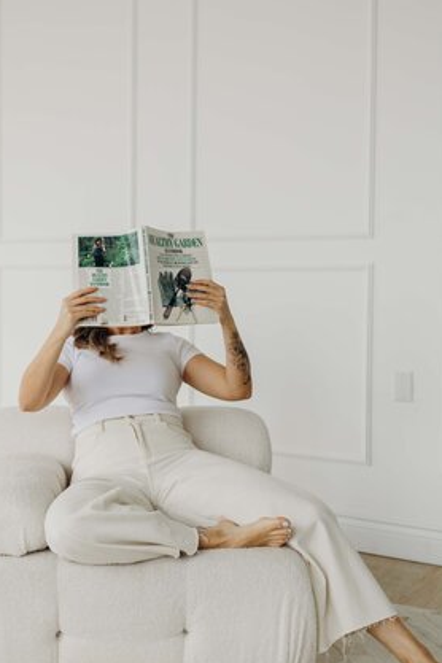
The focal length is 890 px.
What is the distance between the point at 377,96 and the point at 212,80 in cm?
69

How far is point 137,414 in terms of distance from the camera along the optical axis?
2.36 meters

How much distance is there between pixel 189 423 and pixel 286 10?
1.70 metres

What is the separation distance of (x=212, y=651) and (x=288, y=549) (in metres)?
0.27

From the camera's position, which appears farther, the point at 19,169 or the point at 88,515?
the point at 19,169

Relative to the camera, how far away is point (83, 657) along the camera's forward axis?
192 cm

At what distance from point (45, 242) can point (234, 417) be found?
180 cm

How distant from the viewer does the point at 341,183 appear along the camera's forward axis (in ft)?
10.6

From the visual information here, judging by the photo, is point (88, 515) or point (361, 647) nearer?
point (88, 515)

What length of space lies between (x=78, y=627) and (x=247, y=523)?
438 mm

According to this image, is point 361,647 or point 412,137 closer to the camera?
point 361,647

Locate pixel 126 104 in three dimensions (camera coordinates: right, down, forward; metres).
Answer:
(-0.39, -0.95, 3.70)

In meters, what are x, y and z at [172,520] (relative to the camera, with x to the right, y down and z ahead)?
(-0.11, 0.42, 2.02)

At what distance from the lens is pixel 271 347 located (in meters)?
3.39

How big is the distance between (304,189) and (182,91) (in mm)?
694

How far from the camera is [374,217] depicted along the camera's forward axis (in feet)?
10.4

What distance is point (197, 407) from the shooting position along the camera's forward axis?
8.32 ft

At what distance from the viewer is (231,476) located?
2155 millimetres

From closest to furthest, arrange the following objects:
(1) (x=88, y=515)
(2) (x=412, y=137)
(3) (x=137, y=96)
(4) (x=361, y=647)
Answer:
(1) (x=88, y=515)
(4) (x=361, y=647)
(2) (x=412, y=137)
(3) (x=137, y=96)

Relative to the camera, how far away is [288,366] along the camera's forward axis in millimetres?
3365

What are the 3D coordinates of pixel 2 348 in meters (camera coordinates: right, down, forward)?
(-1.00, 0.08, 4.08)

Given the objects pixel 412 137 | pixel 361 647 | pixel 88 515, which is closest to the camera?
pixel 88 515

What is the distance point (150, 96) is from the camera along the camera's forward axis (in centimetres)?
364
